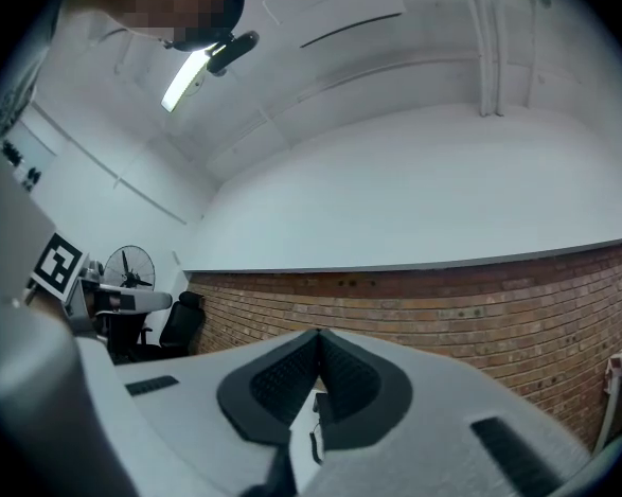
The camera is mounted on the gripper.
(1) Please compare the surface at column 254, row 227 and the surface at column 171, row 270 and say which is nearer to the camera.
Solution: the surface at column 254, row 227
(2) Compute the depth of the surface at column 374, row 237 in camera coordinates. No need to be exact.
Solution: about 3ft
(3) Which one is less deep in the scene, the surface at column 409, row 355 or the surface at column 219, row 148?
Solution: the surface at column 409, row 355
